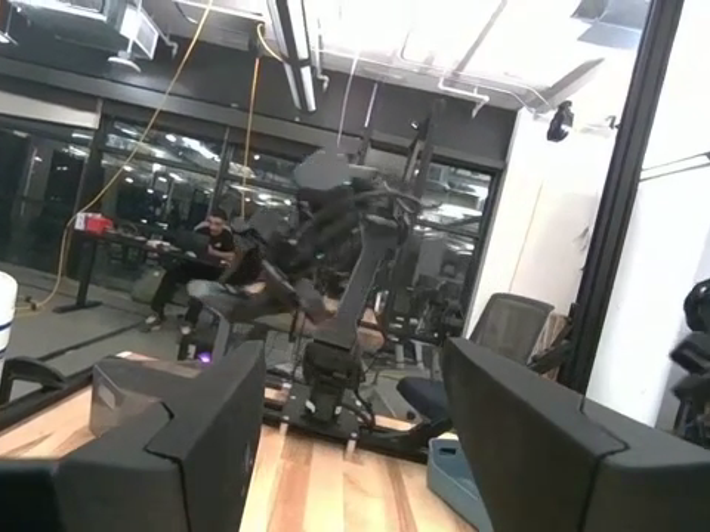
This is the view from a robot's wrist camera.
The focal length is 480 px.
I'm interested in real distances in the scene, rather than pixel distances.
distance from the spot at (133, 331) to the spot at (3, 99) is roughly 8.2 feet
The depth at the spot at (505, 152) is 14.1 feet.
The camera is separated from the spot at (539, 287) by 12.8 feet.
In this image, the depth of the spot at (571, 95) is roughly 13.0 feet.
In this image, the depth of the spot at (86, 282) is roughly 12.5 feet.
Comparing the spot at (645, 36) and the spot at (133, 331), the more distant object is the spot at (133, 331).
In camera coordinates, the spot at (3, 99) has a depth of 13.2 feet.
